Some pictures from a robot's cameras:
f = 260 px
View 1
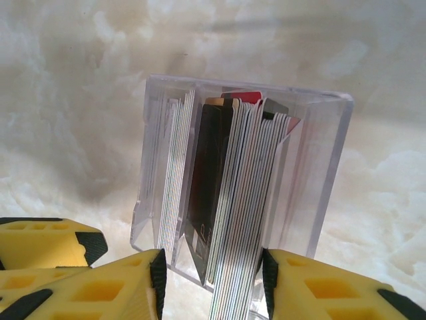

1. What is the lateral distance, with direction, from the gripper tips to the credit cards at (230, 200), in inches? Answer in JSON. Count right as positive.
{"right_in": 0.2}
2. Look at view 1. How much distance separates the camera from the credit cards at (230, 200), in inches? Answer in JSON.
{"answer_in": 3.6}
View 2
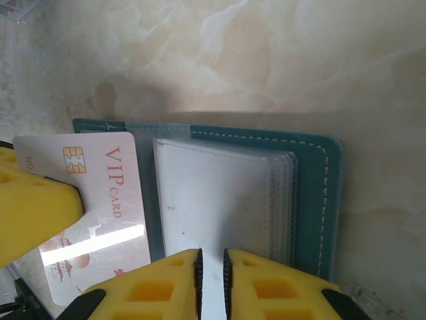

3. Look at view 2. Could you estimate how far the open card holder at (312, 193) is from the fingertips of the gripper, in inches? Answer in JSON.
{"answer_in": 1.7}
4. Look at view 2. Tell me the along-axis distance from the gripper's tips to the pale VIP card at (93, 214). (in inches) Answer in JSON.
{"answer_in": 1.0}
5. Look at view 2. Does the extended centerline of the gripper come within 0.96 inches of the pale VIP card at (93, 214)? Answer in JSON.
{"answer": false}
